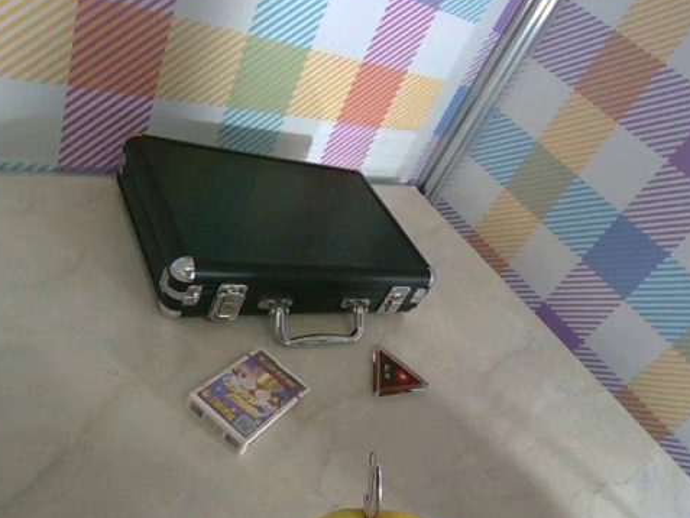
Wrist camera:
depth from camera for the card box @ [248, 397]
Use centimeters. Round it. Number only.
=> 46
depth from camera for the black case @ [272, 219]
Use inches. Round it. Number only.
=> 22
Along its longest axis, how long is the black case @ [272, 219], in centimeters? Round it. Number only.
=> 32
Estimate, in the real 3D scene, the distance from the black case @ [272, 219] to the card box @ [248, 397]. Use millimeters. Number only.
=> 195
